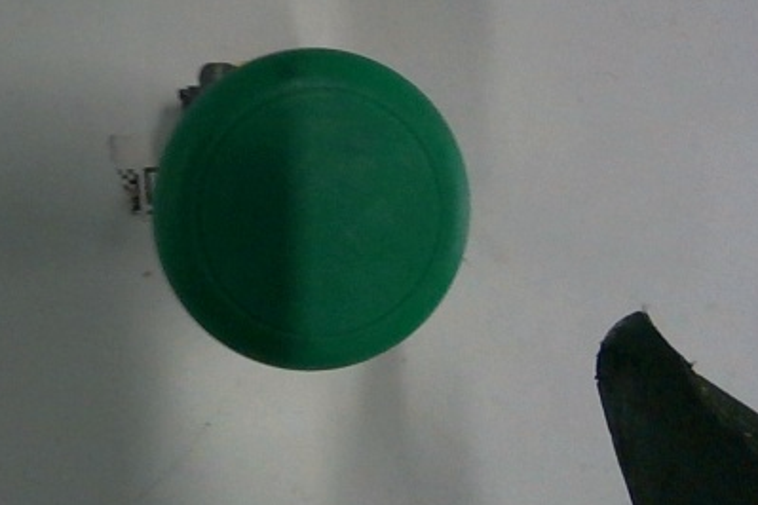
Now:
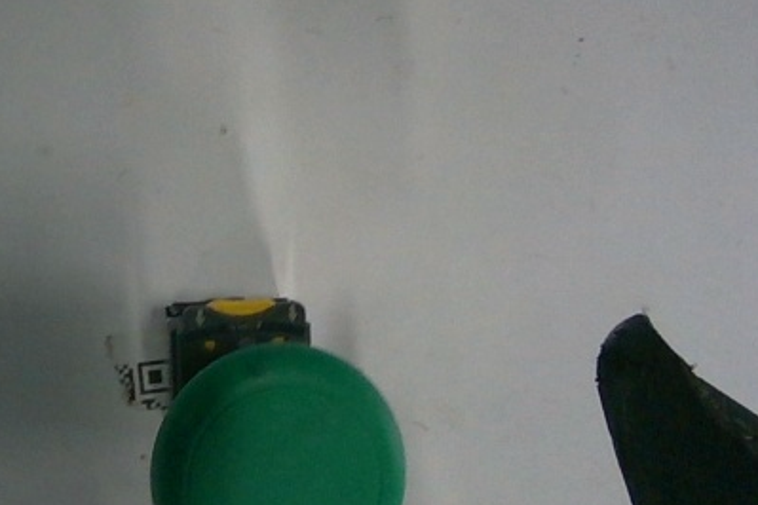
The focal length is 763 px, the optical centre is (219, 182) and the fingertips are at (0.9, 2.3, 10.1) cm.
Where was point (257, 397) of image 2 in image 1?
[291, 99]
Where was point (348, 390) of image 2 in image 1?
[406, 104]
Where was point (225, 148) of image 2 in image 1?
out of view
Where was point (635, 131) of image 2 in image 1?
out of view
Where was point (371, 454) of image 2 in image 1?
[432, 187]
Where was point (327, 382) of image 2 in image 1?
[380, 94]
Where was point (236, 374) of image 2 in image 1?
[260, 80]
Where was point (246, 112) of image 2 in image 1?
out of view
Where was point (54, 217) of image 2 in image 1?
out of view
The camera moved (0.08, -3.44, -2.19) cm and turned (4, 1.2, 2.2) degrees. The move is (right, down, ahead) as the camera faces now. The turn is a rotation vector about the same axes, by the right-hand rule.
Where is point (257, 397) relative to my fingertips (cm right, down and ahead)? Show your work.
In image 1: (291, 99)
Lens distortion: small
Without the rotation = (291, 99) rotated by (-4, -1.2, -2.2) degrees = (272, 150)
Shift in y = 150 - 397 = -247 px
Pixels from centre = 150 - 182 = -32 px
Depth = (focal length · move down - pixels from centre · move ahead) / shift = (763 · (-3.44) - (-32) · (-2.19)) / (-247) = (-2624.72 - 70.08) / (-247) = -2694.8 / (-247) = 10.9 cm
Right of the camera = (x - centre x) · depth / focal length = (257 - 219) · 10.9 / 763 = 0.5 cm
Down from the camera = (y - centre y) · depth / focal length = (397 - 182) · 10.9 / 763 = 3.1 cm
Offset = (right, down, depth) - fingertips = (0.5, 3.1, 10.9) - (0.9, 2.3, 10.1) = (-0.4, 0.8, 0.8) cm
Between the fingers? maybe
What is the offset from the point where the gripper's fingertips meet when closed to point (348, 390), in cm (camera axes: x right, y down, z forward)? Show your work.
In image 1: (406, 104)
Lens distortion: small
Without the rotation = (406, 104) rotated by (-4, -1.2, -2.2) degrees = (386, 151)
Shift in y = 151 - 390 = -239 px
Pixels from centre = 151 - 182 = -31 px
Depth = (focal length · move down - pixels from centre · move ahead) / shift = (763 · (-3.44) - (-31) · (-2.19)) / (-239) = (-2624.72 - 67.89) / (-239) = -2692.61 / (-239) = 11.3 cm
Right of the camera = (x - centre x) · depth / focal length = (348 - 219) · 11.3 / 763 = 1.9 cm
Down from the camera = (y - centre y) · depth / focal length = (390 - 182) · 11.3 / 763 = 3.1 cm
Offset = (right, down, depth) - fingertips = (1.9, 3.1, 11.3) - (0.9, 2.3, 10.1) = (1.0, 0.8, 1.2) cm
Between the fingers? maybe
